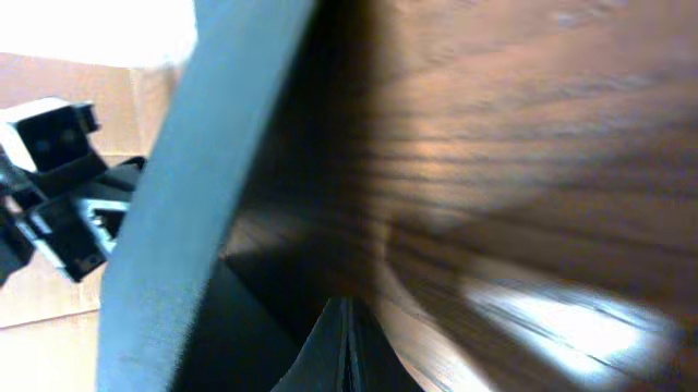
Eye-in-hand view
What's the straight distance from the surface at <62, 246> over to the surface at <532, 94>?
32.3 cm
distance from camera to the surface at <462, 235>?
8.1 cm
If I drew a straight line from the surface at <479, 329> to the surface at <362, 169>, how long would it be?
5.5 cm
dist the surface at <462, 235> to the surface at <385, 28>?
5.7 cm
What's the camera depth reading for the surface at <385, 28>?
9.3 cm
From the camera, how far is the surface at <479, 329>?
8.1 cm
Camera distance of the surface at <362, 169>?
11.0 cm
